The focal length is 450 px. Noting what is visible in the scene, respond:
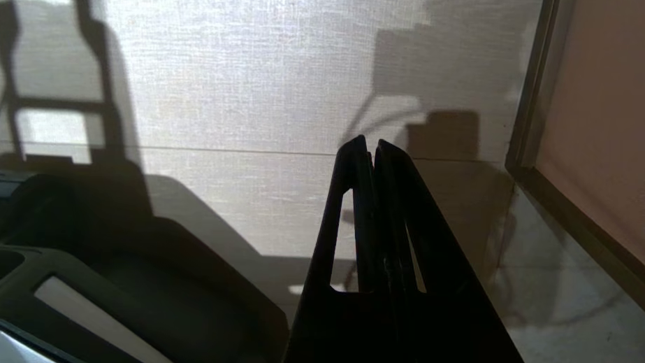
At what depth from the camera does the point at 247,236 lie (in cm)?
52.6

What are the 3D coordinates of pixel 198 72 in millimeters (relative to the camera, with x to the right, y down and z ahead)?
(-123, -109, 453)

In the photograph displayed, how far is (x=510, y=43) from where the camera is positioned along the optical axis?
1.399 ft

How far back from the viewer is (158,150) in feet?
1.602

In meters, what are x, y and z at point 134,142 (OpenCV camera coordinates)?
(-0.200, -0.042, 0.486)

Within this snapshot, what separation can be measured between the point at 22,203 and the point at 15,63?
147 millimetres

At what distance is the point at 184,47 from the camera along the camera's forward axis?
44.4 cm

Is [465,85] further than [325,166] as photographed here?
No

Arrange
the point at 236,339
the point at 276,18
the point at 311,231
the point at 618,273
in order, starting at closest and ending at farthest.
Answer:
the point at 618,273 → the point at 276,18 → the point at 236,339 → the point at 311,231

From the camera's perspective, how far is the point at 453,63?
1.432 feet

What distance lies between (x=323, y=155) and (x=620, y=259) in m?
0.284

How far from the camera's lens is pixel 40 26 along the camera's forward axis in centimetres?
44.1

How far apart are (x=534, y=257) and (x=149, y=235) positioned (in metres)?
0.448

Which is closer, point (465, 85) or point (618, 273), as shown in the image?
point (618, 273)

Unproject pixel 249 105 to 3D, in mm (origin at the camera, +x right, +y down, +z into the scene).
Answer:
(-75, -78, 463)

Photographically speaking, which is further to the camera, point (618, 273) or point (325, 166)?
point (325, 166)

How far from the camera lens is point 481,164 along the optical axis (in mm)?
476

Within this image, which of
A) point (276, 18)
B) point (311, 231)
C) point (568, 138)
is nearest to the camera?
point (568, 138)

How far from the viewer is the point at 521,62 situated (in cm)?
43.4

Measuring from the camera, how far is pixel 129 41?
0.443 meters

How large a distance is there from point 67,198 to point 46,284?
8.01 inches

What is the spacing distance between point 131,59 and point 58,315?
25.7cm

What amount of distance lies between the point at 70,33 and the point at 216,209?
0.227 meters
